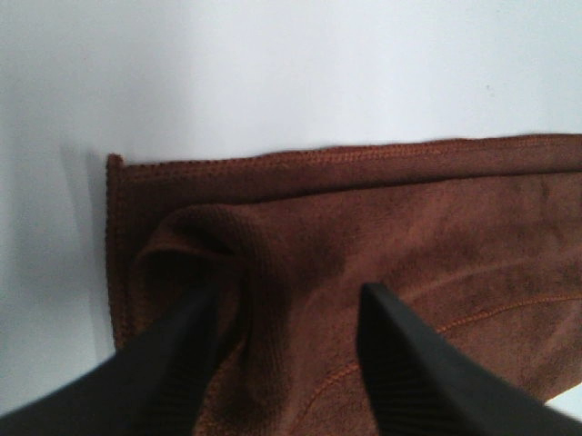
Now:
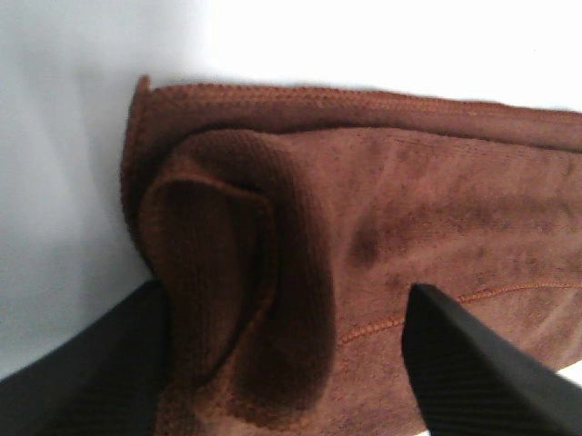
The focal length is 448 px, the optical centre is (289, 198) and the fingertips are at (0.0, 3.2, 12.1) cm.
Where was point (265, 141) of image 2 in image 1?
[234, 215]
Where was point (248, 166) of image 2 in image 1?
[220, 236]
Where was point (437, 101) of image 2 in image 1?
[398, 146]
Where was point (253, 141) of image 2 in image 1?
[224, 215]
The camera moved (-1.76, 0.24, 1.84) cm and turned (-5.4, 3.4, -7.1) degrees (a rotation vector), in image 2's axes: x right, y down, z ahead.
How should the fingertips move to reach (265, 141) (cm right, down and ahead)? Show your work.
Same point in image 1: (234, 215)
Lens distortion: small
Corrected for the turn = (234, 215) rotated by (5.4, -3.4, 7.1) degrees = (208, 164)
Shift in x = 208 − 265 = -57 px
Pixels from centre = 208 − 289 = -81 px
Depth = (focal length × move right − pixels from centre × move ahead) / shift = (448 × (-1.76) − (-81) × 1.84) / (-57) = (-788.48 − (-149.04)) / (-57) = -639.44 / (-57) = 11.2 cm
Right of the camera = (x − centre x) × depth / focal length = (265 − 289) × 11.2 / 448 = -0.6 cm
Down from the camera = (y − centre y) × depth / focal length = (141 − 198) × 11.2 / 448 = -1.4 cm
Offset = (right, down, depth) − fingertips = (-0.6, -1.4, 11.2) − (0.0, 3.2, 12.1) = (-0.6, -4.6, -0.9) cm
Between the fingers? no
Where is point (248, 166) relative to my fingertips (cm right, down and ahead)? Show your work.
Same point in image 1: (220, 236)
Lens distortion: small
Corrected for the turn = (220, 236) rotated by (5.4, -3.4, 7.1) degrees = (191, 183)
Shift in x = 191 − 248 = -57 px
Pixels from centre = 191 − 289 = -98 px
Depth = (focal length × move right − pixels from centre × move ahead) / shift = (448 × (-1.76) − (-98) × 1.84) / (-57) = (-788.48 − (-180.32)) / (-57) = -608.16 / (-57) = 10.7 cm
Right of the camera = (x − centre x) × depth / focal length = (248 − 289) × 10.7 / 448 = -1.0 cm
Down from the camera = (y − centre y) × depth / focal length = (166 − 198) × 10.7 / 448 = -0.8 cm
Offset = (right, down, depth) − fingertips = (-1.0, -0.8, 10.7) − (0.0, 3.2, 12.1) = (-1.0, -4.0, -1.4) cm
Between the fingers? no
